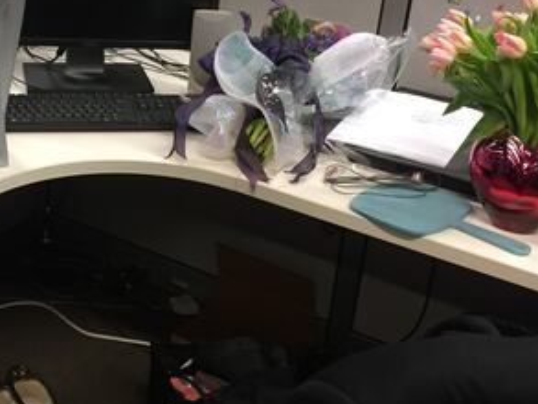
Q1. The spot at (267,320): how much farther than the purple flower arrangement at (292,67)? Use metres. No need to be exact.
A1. 0.7m.

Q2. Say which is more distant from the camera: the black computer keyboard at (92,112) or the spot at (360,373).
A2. The black computer keyboard at (92,112).

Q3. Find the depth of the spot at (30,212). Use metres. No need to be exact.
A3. 3.5m.

